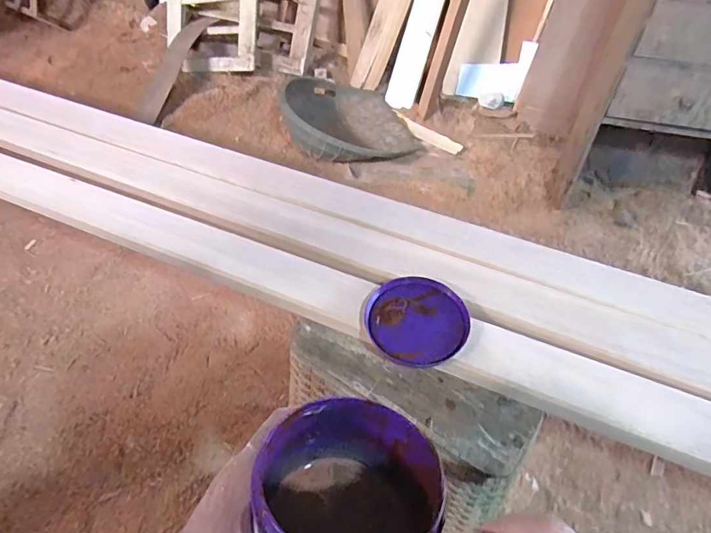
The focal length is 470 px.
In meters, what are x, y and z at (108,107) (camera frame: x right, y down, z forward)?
(-0.990, -0.638, 1.820)

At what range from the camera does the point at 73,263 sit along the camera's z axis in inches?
47.66

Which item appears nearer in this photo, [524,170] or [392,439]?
[392,439]

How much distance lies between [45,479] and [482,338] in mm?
880

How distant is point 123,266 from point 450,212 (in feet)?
2.928

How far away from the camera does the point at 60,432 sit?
0.923 metres

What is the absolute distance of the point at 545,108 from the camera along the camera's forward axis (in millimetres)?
1483

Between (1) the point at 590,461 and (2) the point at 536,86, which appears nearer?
(1) the point at 590,461

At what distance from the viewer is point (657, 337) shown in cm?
49.7

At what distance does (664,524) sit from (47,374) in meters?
1.240

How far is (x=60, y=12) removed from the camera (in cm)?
207.1

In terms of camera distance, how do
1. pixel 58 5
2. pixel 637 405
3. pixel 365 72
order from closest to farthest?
pixel 637 405 < pixel 365 72 < pixel 58 5

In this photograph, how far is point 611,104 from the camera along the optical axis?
1.126 metres

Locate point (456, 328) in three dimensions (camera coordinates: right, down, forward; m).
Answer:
(0.107, 0.067, 0.504)

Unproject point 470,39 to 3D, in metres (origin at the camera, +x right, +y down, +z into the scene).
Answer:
(0.381, -0.755, 1.555)

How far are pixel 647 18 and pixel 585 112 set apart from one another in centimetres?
26.5

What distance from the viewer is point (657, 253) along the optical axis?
1189mm

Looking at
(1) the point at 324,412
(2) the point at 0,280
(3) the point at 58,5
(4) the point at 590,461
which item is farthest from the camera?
(3) the point at 58,5

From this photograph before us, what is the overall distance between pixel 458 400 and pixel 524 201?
933mm

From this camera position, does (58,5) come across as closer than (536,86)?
No

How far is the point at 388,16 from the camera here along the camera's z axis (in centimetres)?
157.8

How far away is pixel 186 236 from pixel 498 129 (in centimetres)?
119.3

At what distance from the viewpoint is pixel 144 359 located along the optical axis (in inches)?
40.57
